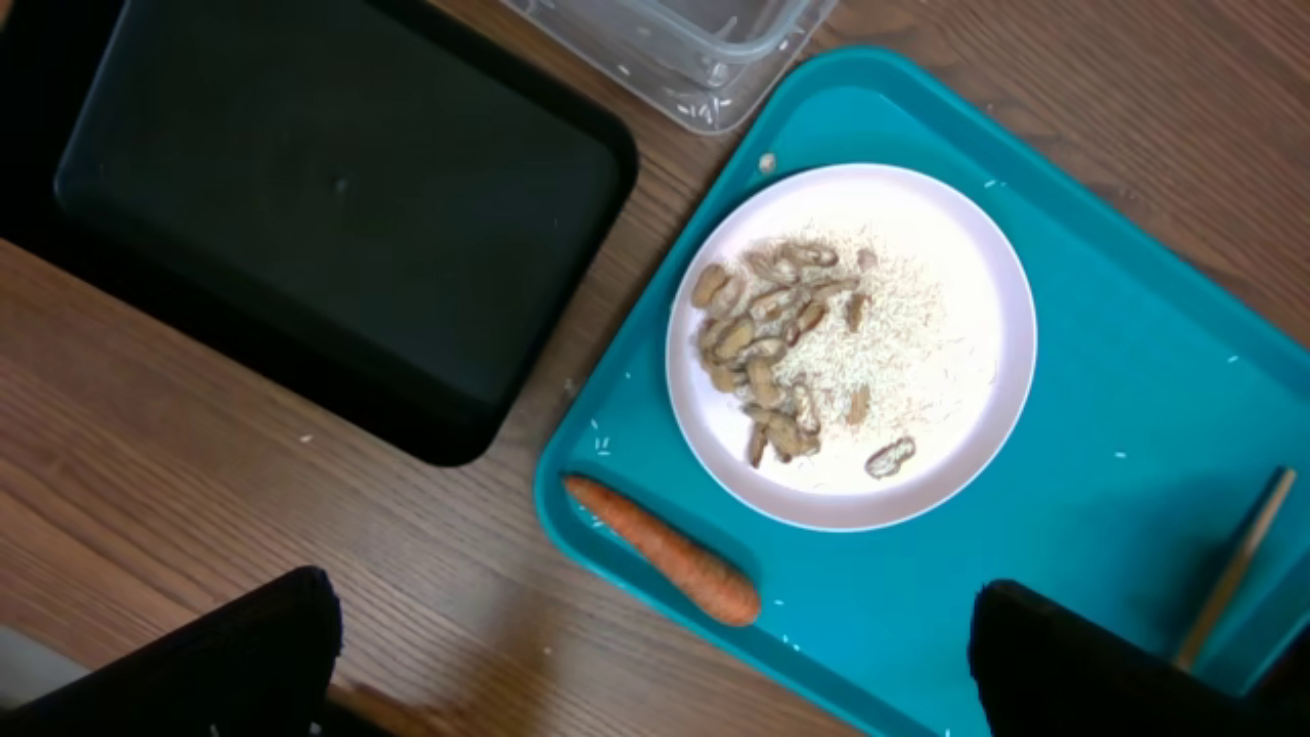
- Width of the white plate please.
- about 7.4 inches
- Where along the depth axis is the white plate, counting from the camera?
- about 13.1 inches
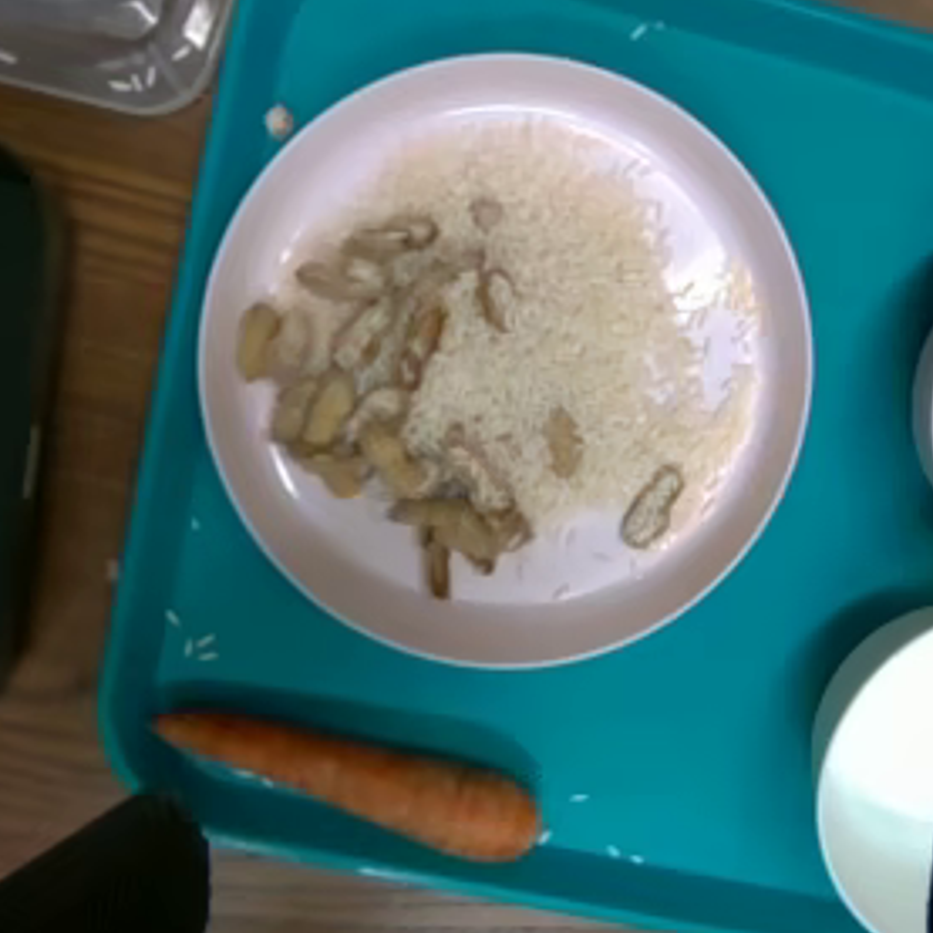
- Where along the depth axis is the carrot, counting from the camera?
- about 13.6 inches
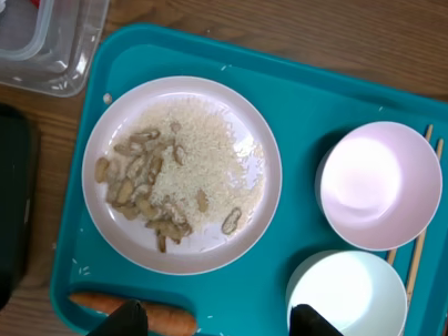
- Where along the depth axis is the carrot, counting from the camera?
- about 13.7 inches
